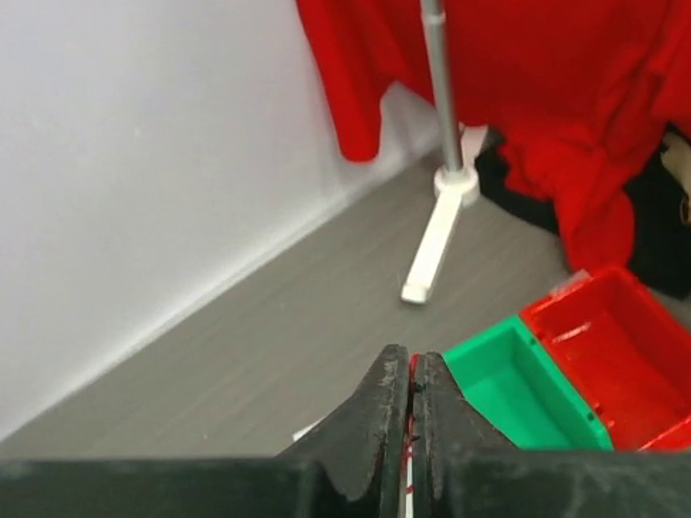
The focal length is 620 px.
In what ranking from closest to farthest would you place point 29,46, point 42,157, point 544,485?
point 544,485 → point 29,46 → point 42,157

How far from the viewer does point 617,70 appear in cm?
61.7

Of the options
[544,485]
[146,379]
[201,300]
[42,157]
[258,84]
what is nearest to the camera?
[544,485]

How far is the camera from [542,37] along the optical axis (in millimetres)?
606

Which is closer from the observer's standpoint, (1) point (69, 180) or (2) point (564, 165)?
(1) point (69, 180)

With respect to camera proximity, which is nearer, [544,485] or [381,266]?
[544,485]

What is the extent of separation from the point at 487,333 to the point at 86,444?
1.500ft

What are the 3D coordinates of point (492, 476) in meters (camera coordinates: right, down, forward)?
(0.008, 0.012, 0.033)

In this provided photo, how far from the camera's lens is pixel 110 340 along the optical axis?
753 mm

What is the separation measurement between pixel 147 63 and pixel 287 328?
0.315m

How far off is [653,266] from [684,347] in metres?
0.136

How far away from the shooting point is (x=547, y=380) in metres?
0.553

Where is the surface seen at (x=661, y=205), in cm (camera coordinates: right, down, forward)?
(36.6, -6.2, 67.7)

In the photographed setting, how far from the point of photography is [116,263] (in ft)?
2.293

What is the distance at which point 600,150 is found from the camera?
70.2 centimetres

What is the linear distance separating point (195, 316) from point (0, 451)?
25.5 centimetres

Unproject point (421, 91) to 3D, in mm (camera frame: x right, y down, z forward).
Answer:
(93, -201, 743)

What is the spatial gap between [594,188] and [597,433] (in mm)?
305

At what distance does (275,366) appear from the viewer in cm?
70.6

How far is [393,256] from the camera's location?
29.96 inches

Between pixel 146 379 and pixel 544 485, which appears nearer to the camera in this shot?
pixel 544 485

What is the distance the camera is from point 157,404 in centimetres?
71.2

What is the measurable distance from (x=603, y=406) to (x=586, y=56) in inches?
14.02
